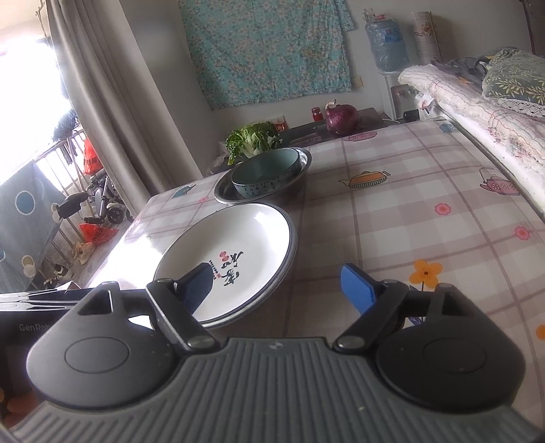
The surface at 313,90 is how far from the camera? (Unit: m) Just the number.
1.893
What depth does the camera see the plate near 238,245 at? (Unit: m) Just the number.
0.322
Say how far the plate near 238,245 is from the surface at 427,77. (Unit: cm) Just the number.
59.8
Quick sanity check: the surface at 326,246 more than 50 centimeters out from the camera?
No
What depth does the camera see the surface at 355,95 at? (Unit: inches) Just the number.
73.6
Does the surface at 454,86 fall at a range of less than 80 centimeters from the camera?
Yes
